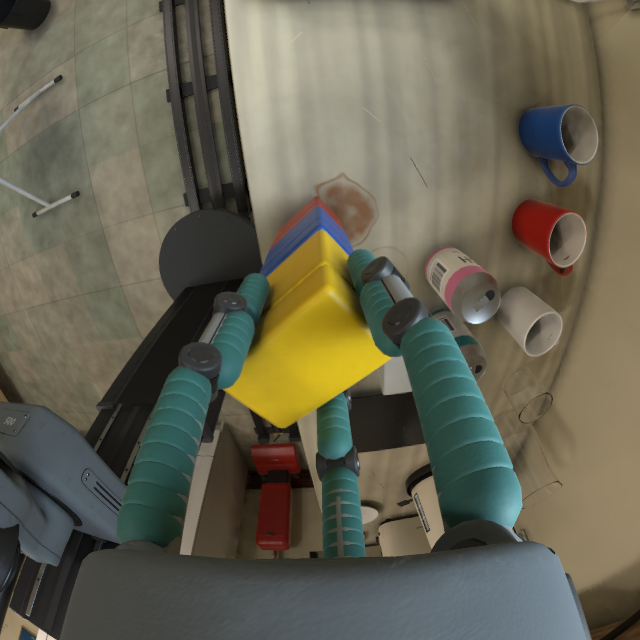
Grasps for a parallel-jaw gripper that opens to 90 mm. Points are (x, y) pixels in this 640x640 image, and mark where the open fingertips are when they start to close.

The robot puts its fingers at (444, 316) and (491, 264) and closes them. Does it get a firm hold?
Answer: Yes

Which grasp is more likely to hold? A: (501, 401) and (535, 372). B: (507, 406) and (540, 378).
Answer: B

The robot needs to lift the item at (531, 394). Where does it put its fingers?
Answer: [[507, 404], [543, 377]]

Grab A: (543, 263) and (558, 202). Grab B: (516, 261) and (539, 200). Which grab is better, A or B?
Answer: A

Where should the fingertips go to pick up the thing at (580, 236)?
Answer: [[544, 262], [564, 204]]

